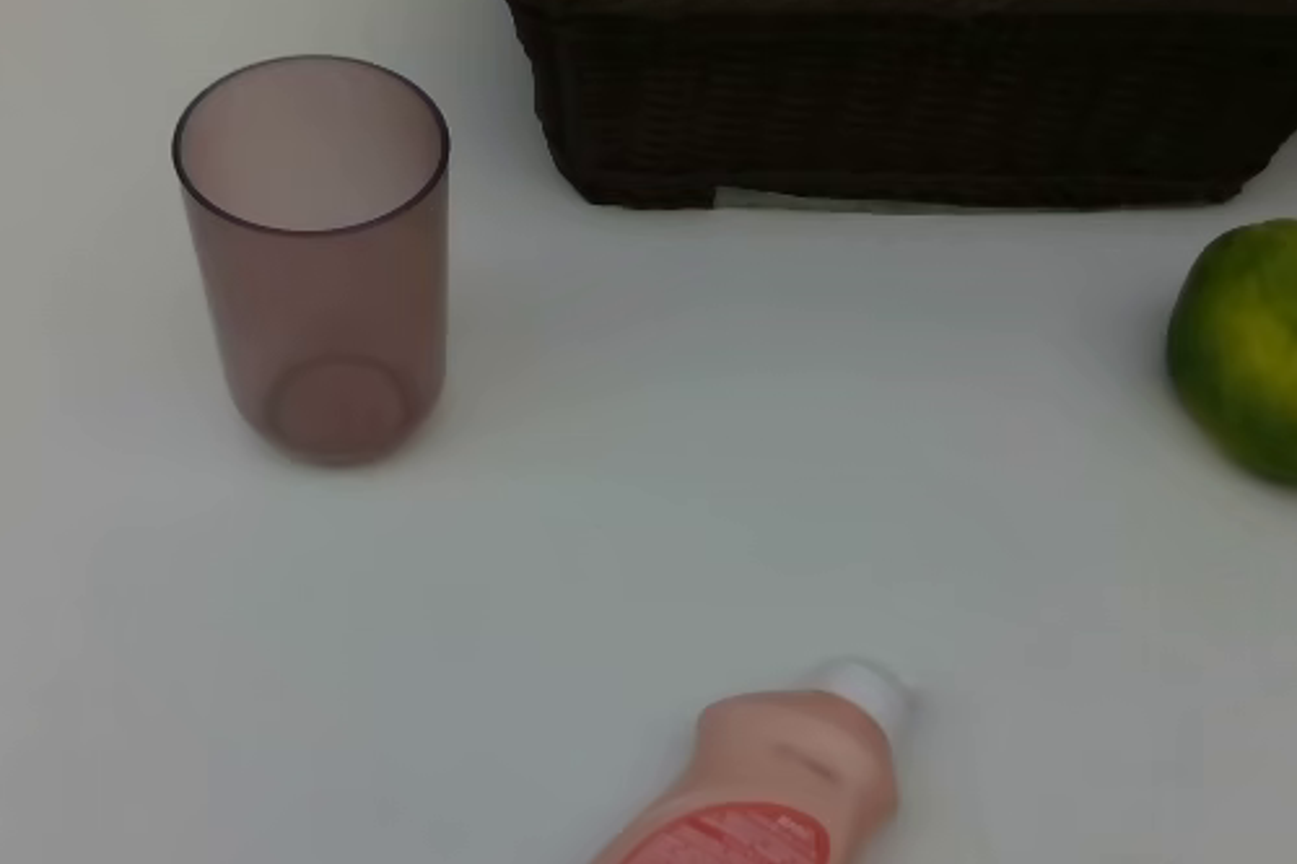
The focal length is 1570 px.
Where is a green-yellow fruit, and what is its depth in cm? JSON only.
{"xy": [1269, 333], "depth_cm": 45.0}
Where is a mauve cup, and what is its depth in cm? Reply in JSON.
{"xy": [312, 159], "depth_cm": 43.7}
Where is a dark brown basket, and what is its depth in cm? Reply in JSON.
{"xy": [1072, 63], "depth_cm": 47.3}
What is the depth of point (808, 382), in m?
0.49
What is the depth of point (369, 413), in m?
0.45
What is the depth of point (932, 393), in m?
0.49
